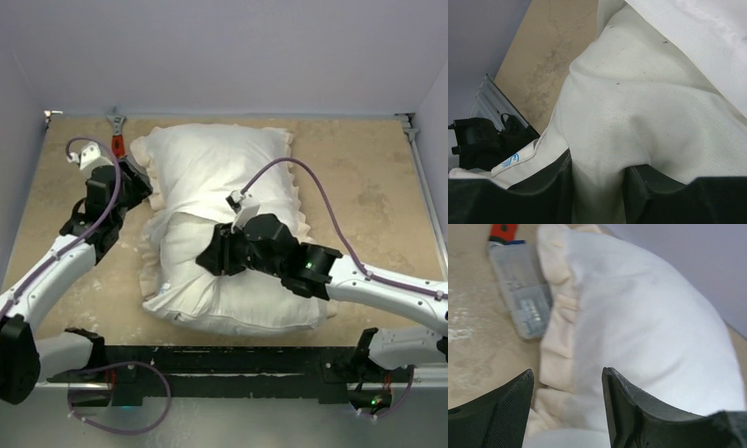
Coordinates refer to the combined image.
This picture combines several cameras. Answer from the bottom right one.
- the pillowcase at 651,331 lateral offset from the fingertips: 8.6 centimeters to the right
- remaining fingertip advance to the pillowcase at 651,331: 7.2 centimeters
